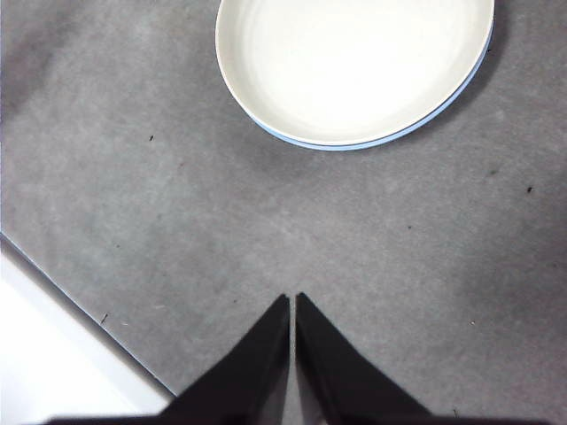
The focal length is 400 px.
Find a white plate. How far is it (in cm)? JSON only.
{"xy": [331, 74], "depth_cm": 31.2}
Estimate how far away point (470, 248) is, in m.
0.260
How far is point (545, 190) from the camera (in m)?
0.255
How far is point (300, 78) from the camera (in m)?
0.319
